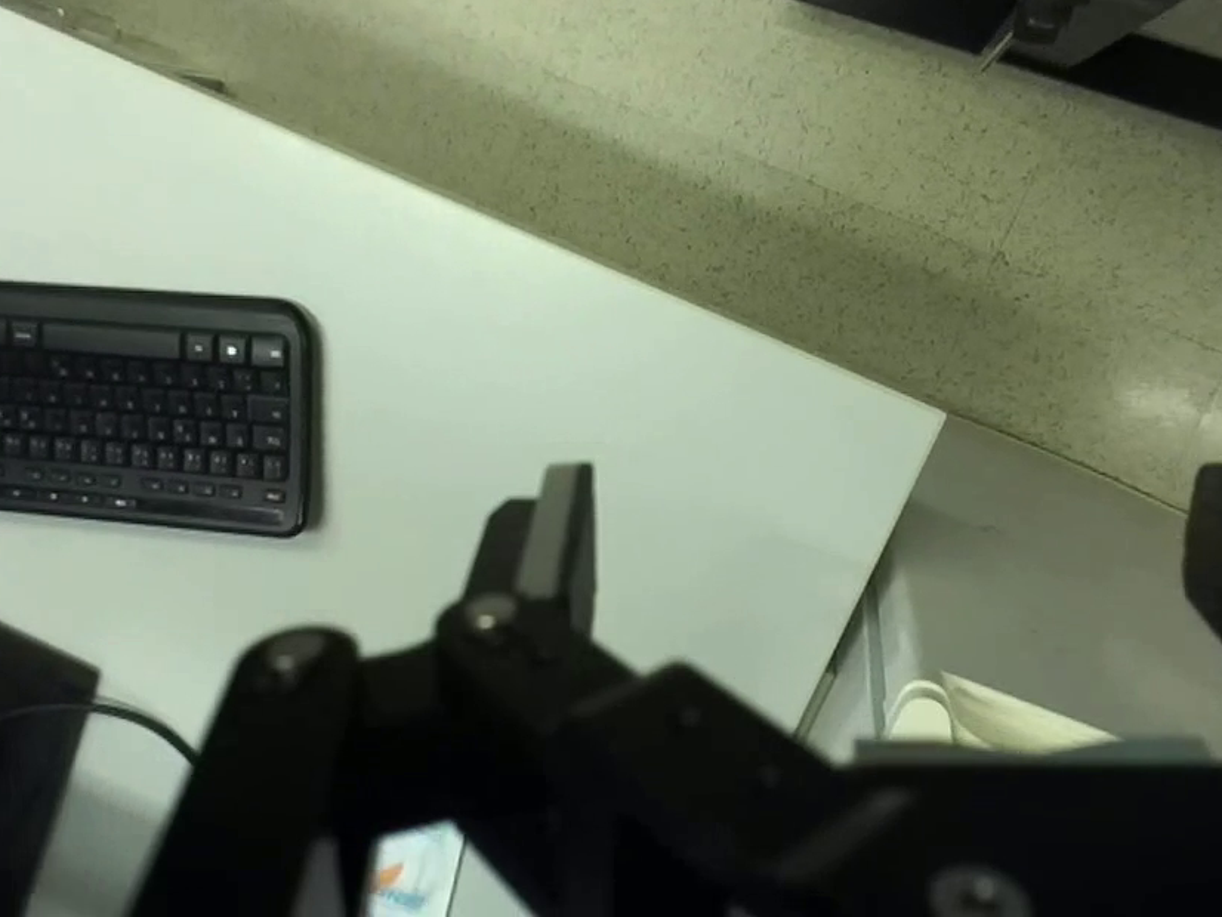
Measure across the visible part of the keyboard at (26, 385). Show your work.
Real size ≈ 16.7 cm
Endpoints: (18, 508), (34, 284)
Size in pixels = √((34 - 18)² + (508 - 284)²) = 225 px
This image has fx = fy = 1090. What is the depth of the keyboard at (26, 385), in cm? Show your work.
Depth = focal length · real size / size in pixels = 1090 · 16.7 / 225 = 80.9 cm
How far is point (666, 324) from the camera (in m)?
0.71
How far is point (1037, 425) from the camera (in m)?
1.44
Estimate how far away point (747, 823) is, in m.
0.08
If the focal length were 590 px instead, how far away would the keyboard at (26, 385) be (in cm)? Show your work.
Depth = focal length · real size / size in pixels = 590 · 16.7 / 225 = 43.8 cm
